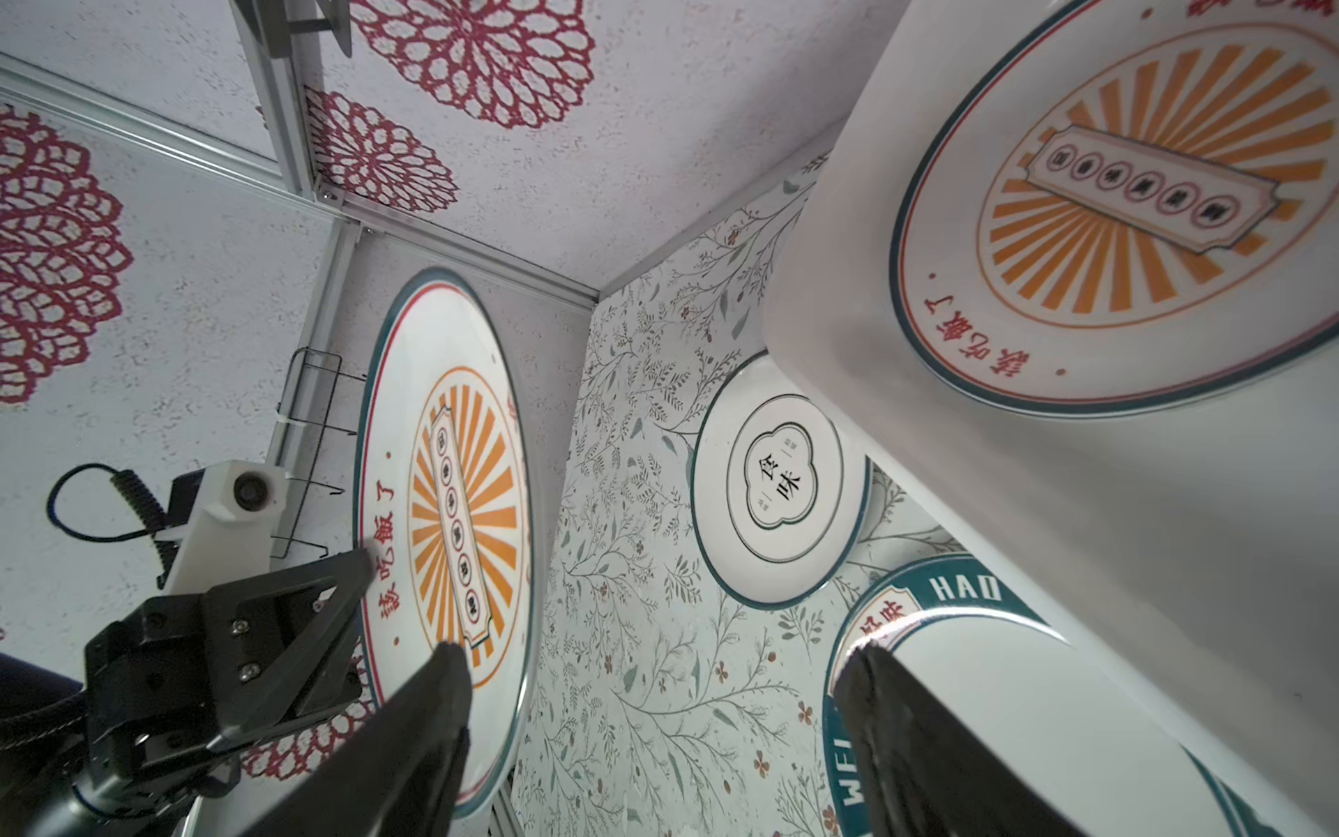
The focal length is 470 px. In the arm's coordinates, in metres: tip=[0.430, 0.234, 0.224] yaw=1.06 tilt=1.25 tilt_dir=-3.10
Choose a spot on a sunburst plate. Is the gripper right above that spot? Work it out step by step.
Sunburst plate: at (448, 522)
Spot straight below the gripper: (1091, 678)
Offset right in the picture: about -0.117 m
Offset up in the picture: about 0.051 m
Picture right, in the arm's axes = (cos(yaw), sin(yaw)) = (cos(1.06), sin(1.06)) = (0.489, 0.872)
Picture up, in the arm's axes = (-sin(yaw), cos(yaw)) = (-0.872, 0.489)
Move = offset right * picture right + offset up * picture up = -0.117 * (0.489, 0.872) + 0.051 * (-0.872, 0.489) = (-0.102, -0.077) m
Target = tip + move = (0.430, 0.234) + (-0.102, -0.077) = (0.328, 0.157) m
Distance to move = sqrt((-0.102)^2 + (-0.077)^2) = 0.128 m
Lined up (within 0.02 m)? 0.128 >= 0.02, so no
